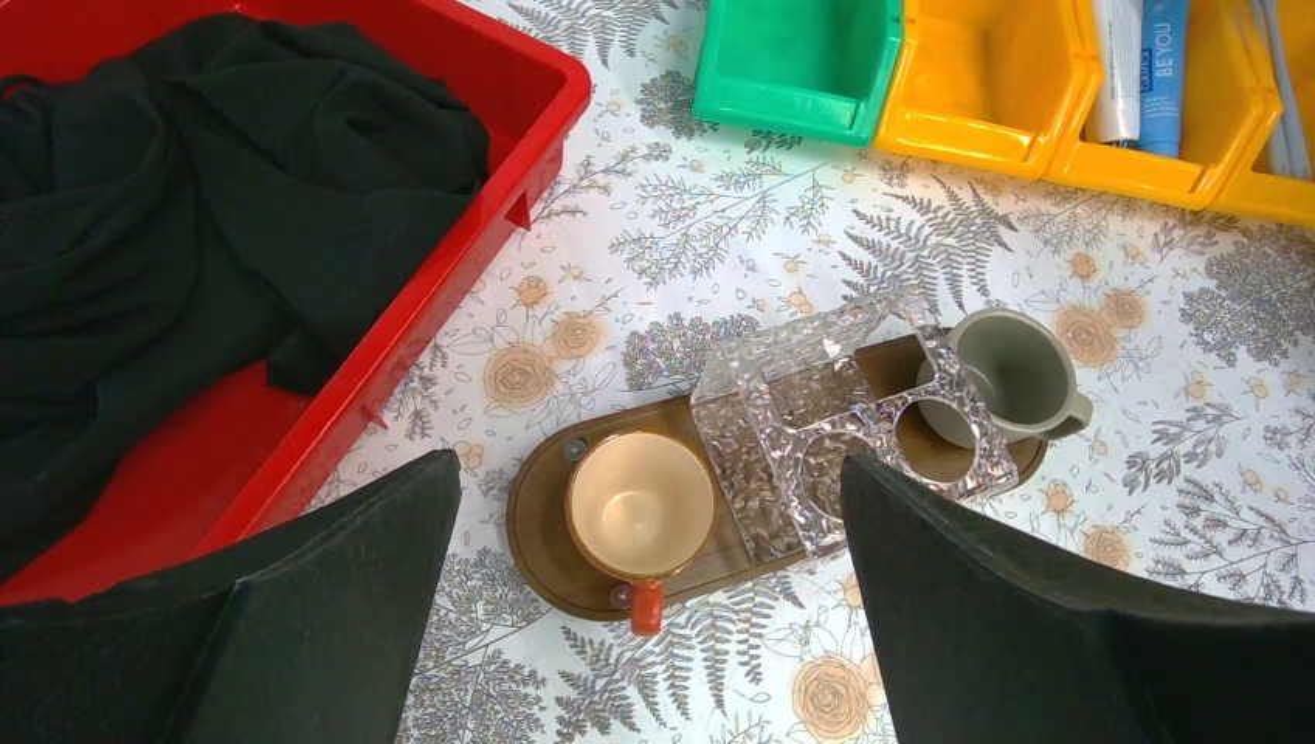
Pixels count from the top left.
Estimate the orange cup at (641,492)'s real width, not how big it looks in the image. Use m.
about 0.060 meters

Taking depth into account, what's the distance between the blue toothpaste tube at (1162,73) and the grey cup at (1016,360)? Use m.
about 0.286 meters

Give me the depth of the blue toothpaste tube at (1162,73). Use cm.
about 46.6 centimeters

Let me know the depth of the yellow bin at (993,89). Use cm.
about 50.0 centimeters

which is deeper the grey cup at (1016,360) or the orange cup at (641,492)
the grey cup

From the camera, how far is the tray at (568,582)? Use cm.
about 31.6 centimeters

